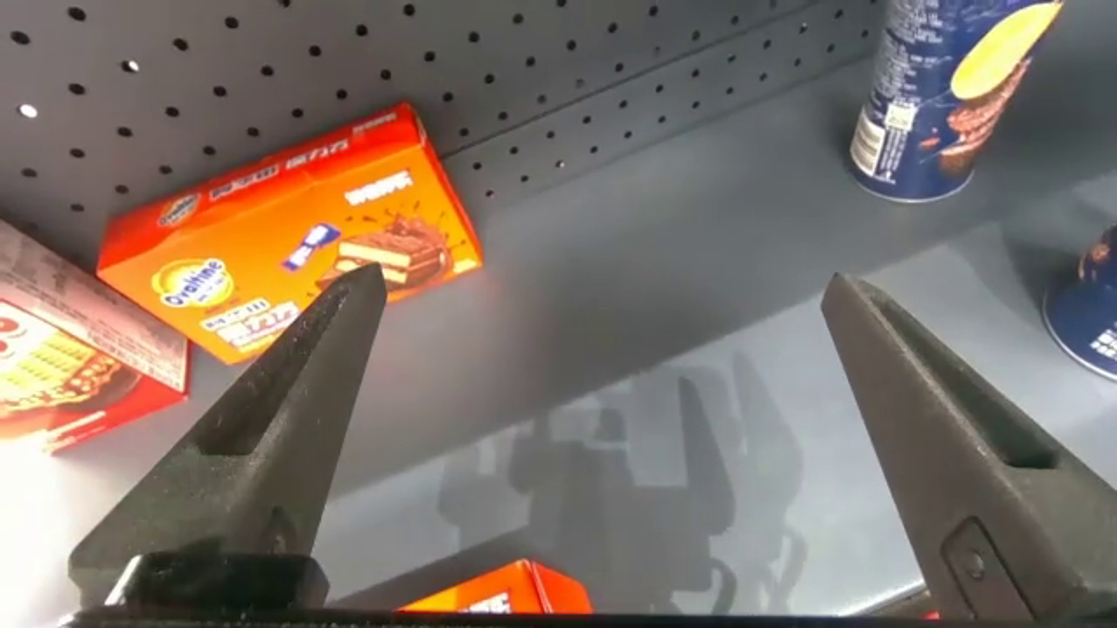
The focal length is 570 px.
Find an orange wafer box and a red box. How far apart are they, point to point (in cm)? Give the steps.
Orange wafer box: pixel (222, 255), depth ≈ 29.9 cm
Red box: pixel (91, 356), depth ≈ 31.2 cm
Gap in the image plane ≈ 9.8 cm
Depth gap = 31.2 − 29.9 = 1.3 cm
Distance = √(gap in the image plane² + depth gap²) = √(9.8² + 1.3²) = 9.9 cm
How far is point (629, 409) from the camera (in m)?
0.295
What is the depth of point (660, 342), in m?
0.310
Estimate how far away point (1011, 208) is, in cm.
30.8
